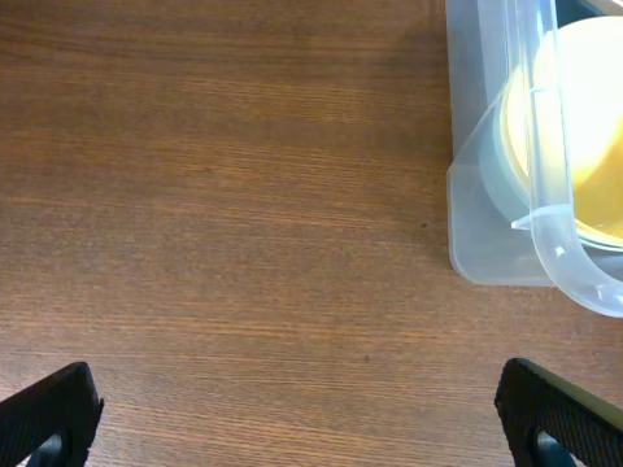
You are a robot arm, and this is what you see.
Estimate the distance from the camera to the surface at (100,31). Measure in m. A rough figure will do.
0.29 m.
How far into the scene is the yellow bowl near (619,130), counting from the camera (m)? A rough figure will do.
0.25 m.
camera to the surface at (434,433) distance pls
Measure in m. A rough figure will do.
0.25 m.
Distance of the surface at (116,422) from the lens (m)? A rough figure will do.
0.24 m.
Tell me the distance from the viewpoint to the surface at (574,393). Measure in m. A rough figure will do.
0.07 m.
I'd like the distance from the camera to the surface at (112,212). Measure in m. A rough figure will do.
0.27 m.
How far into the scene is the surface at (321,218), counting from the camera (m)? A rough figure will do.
0.27 m.
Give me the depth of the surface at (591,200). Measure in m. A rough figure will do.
0.26 m.
